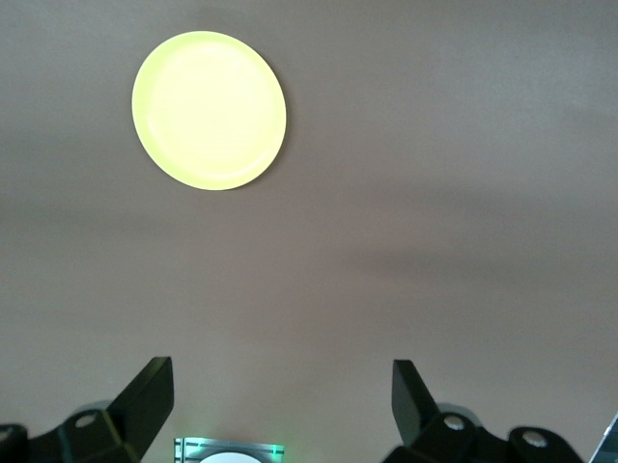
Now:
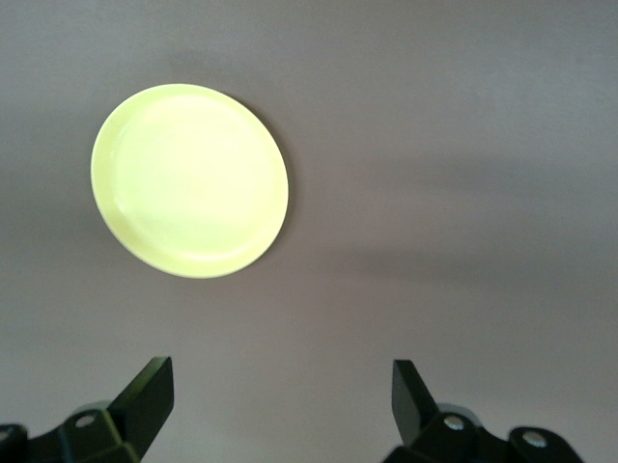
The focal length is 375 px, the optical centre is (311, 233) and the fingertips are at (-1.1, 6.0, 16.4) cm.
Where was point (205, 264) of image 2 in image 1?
[213, 182]
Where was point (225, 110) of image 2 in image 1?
[240, 55]
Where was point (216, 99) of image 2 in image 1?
[234, 46]
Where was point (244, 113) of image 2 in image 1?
[255, 57]
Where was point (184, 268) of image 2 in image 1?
[197, 183]
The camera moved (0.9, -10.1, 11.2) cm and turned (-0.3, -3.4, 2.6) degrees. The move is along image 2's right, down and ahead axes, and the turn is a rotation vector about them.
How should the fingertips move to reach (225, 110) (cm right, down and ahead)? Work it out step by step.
Match in image 1: (240, 55)
Lens distortion: small
With the camera's turn undone = (240, 55) rotated by (0.3, 3.4, -2.6) degrees = (255, 57)
Shift in y = 57 - 110 = -53 px
Pixels from centre = 57 - 233 = -176 px
Depth = (focal length * move down - pixels from centre * move ahead) / shift = (375 * (-10.1) - (-176) * 11.2) / (-53) = (-3787.5 - (-1971.2)) / (-53) = -1816.3 / (-53) = 34.3 cm
Right of the camera = (x - centre x) * depth / focal length = (225 - 311) * 34.3 / 375 = -7.9 cm
Down from the camera = (y - centre y) * depth / focal length = (110 - 233) * 34.3 / 375 = -11.3 cm
Offset = (right, down, depth) - fingertips = (-7.9, -11.3, 34.3) - (-1.1, 6.0, 16.4) = (-6.8, -17.3, 17.9) cm
Would closing now pinch that exact spot? no
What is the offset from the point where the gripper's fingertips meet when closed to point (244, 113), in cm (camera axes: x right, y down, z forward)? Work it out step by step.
Match in image 1: (255, 57)
Lens distortion: small
With the camera's turn undone = (255, 57) rotated by (0.3, 3.4, -2.6) degrees = (270, 58)
Shift in y = 58 - 113 = -55 px
Pixels from centre = 58 - 233 = -175 px
Depth = (focal length * move down - pixels from centre * move ahead) / shift = (375 * (-10.1) - (-175) * 11.2) / (-55) = (-3787.5 - (-1960)) / (-55) = -1827.5 / (-55) = 33.2 cm
Right of the camera = (x - centre x) * depth / focal length = (244 - 311) * 33.2 / 375 = -5.9 cm
Down from the camera = (y - centre y) * depth / focal length = (113 - 233) * 33.2 / 375 = -10.6 cm
Offset = (right, down, depth) - fingertips = (-5.9, -10.6, 33.2) - (-1.1, 6.0, 16.4) = (-4.8, -16.6, 16.8) cm
Would closing now pinch that exact spot? no
